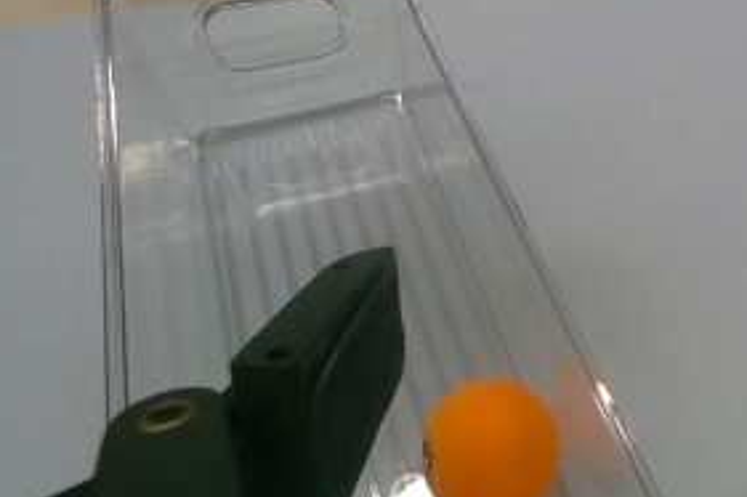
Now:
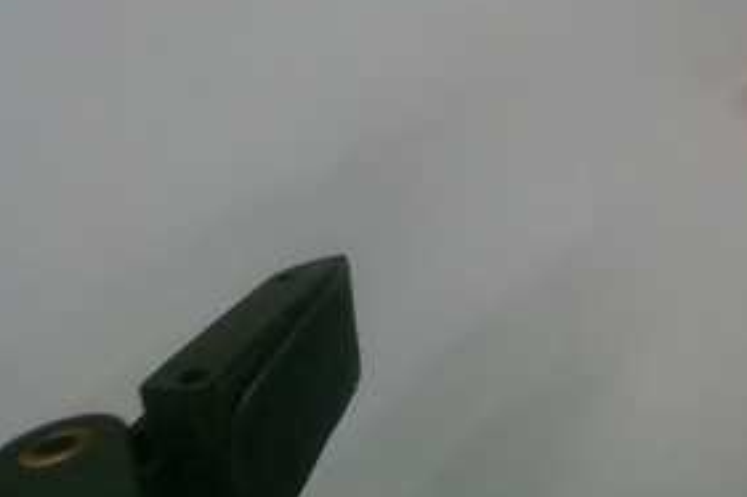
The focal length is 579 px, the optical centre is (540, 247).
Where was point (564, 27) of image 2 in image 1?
out of view
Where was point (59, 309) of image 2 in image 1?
[597, 173]
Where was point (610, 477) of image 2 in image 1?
out of view
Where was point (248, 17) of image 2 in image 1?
[693, 6]
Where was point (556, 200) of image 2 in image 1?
out of view
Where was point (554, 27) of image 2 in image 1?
out of view
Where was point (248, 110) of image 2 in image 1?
[700, 73]
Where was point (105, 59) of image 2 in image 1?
[603, 19]
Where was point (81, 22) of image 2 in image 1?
out of view
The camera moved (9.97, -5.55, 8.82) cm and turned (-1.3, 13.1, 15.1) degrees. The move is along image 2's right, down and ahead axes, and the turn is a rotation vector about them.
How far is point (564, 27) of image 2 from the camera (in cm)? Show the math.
In image 1: out of view, so can't triangulate
Depth ≈ 27.6 cm
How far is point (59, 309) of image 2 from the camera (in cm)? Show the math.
In image 1: (597, 173)
Lens distortion: small
With the camera's turn undone = (597, 173) rotated by (1.3, -13.1, -15.1) degrees = (442, 164)
Parallax in x = 442 - 59 = 383 px
Pixels from centre = 442 - 540 = -98 px
Depth = (focal length * move right - pixels from centre * move ahead) / parallax = (579 * 9.97 - (-98) * 8.82) / 383 = (5772.63 - (-864.36)) / 383 = 6636.99 / 383 = 17.3 cm
